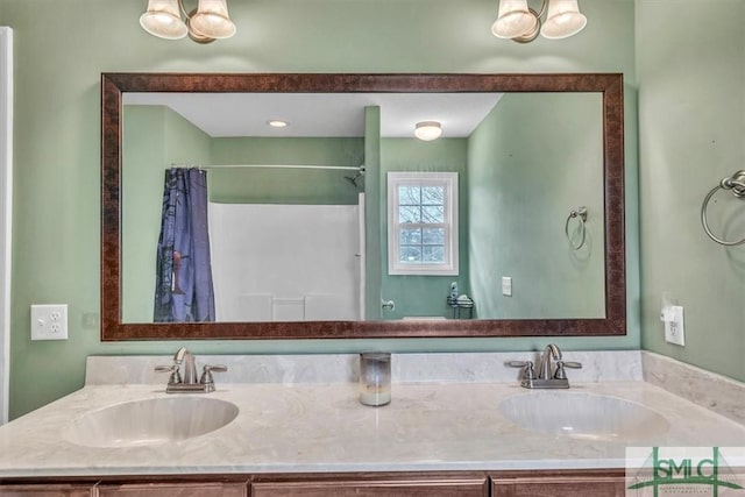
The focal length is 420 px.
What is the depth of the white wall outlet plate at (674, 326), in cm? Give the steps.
Endpoints: (672, 305), (674, 344)
Physical size ≈ 13.0 cm
Apparent size = √((674 - 672)² + (344 - 305)²) = 39 px
Depth = focal length × physical size / apparent size = 420 × 13.0 / 39 = 140.0 cm
